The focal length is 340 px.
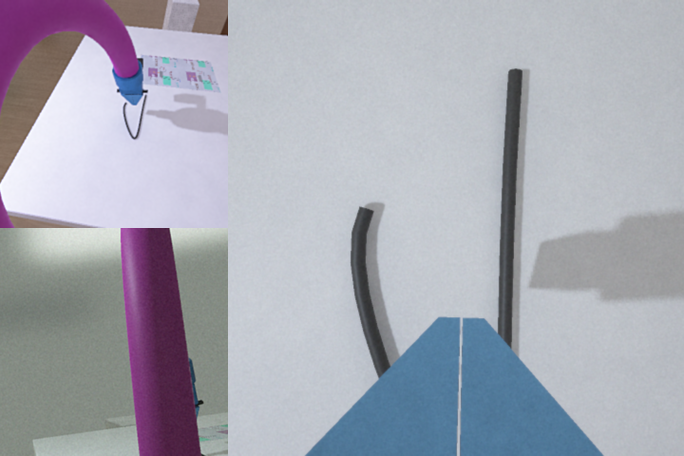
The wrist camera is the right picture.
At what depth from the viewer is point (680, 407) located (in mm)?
160

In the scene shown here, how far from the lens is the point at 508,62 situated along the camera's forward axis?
0.462ft

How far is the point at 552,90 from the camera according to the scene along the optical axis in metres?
0.144

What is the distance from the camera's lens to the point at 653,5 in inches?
5.91

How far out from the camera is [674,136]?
154 mm

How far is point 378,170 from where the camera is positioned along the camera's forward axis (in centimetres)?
13.4

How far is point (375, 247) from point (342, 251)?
0.013 metres

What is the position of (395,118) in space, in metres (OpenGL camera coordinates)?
(-0.024, 0.044, -0.134)

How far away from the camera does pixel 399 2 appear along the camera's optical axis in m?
0.133

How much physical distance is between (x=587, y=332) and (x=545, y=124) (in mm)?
93

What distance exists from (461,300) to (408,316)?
0.023m

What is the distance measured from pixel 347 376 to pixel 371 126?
10.0 centimetres

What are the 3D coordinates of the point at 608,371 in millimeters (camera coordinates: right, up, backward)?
(69, -65, -153)

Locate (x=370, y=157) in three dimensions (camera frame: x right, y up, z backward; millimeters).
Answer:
(-34, 28, -133)

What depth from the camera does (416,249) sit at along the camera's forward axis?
0.138 meters

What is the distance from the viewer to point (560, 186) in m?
0.146
